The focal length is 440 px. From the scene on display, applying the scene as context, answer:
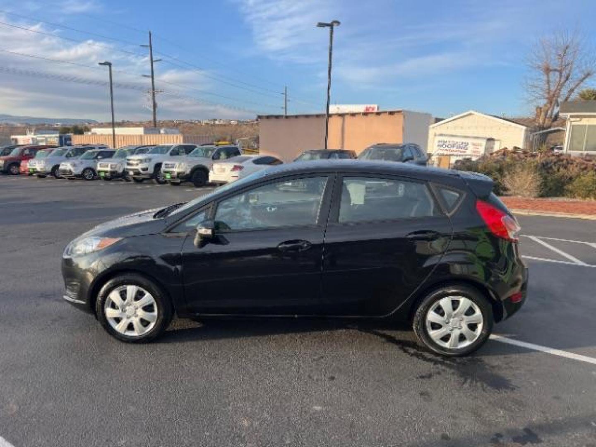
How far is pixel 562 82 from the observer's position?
37312 mm

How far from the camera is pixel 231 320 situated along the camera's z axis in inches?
152

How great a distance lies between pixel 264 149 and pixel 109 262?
27.6 meters

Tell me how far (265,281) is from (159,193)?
1406 centimetres

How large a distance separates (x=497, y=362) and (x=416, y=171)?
1730mm

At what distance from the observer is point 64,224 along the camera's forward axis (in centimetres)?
991

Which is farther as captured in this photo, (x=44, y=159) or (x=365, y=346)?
(x=44, y=159)

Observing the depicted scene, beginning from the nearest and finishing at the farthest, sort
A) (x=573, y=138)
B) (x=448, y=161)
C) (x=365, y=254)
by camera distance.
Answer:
(x=365, y=254), (x=448, y=161), (x=573, y=138)

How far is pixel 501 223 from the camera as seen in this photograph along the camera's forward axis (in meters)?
3.71

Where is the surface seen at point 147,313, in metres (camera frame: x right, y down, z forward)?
(-1.30, 0.77, 3.82)

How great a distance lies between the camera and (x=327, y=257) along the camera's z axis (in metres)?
3.63

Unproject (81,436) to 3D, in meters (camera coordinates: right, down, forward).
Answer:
(-1.32, 1.30, 2.70)

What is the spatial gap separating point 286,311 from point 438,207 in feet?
5.10

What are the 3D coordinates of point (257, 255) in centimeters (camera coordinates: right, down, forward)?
(-33, 26, 364)

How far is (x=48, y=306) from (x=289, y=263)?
2910 mm

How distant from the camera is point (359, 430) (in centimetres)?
278

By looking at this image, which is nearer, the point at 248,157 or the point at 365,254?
the point at 365,254

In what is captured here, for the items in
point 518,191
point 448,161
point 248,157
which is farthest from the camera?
point 448,161

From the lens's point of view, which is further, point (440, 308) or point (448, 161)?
point (448, 161)

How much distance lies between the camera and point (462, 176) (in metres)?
3.92

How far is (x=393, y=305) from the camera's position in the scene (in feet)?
12.2

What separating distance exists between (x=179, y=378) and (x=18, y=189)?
61.5ft

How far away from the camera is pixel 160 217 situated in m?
3.96
